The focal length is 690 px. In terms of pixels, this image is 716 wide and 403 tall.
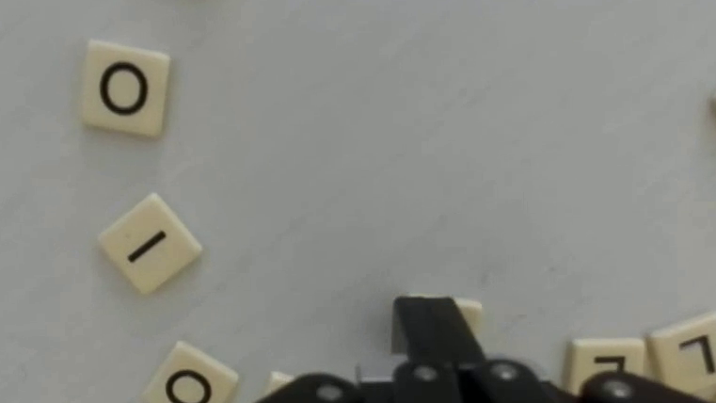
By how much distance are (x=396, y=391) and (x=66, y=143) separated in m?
0.097

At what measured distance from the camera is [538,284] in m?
0.179

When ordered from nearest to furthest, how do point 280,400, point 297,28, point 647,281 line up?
point 280,400, point 297,28, point 647,281

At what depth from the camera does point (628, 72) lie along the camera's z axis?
0.173m

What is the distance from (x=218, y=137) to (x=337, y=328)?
5.6 centimetres

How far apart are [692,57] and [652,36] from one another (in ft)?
0.037

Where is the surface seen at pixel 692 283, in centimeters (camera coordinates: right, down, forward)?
(8.6, 2.2, 18.4)

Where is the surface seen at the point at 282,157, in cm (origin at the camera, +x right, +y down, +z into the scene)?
(-1.8, -1.0, 16.6)

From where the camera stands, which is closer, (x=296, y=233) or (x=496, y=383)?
(x=496, y=383)

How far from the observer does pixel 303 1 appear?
0.528ft

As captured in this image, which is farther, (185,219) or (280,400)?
(185,219)

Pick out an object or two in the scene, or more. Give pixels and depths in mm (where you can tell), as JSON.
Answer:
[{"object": "tiles", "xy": [125, 89], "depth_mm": 156}, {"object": "cream square tile", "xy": [470, 315]}]

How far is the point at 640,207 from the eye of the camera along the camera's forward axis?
179 millimetres

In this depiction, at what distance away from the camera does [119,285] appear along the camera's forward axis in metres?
0.167

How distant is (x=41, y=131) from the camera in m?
0.158

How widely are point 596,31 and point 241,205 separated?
3.67 inches

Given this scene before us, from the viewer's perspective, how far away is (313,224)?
6.68 inches

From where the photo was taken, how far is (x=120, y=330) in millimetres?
169
